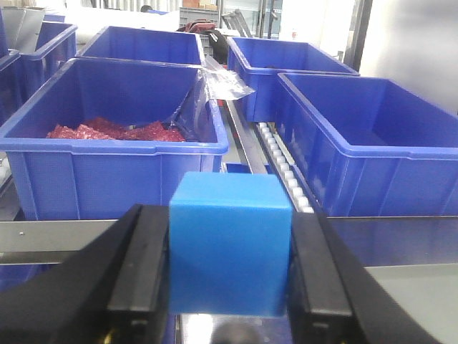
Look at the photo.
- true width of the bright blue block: 3.4 cm.
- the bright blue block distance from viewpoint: 9.8 cm.
